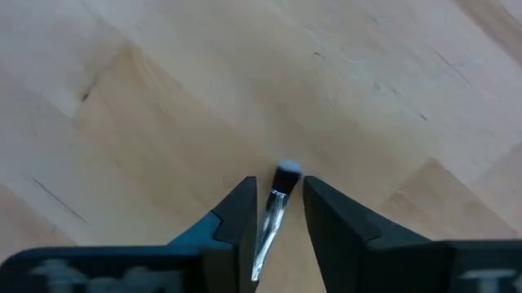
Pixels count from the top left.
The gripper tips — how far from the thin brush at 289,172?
1.1 cm from the fingertips.
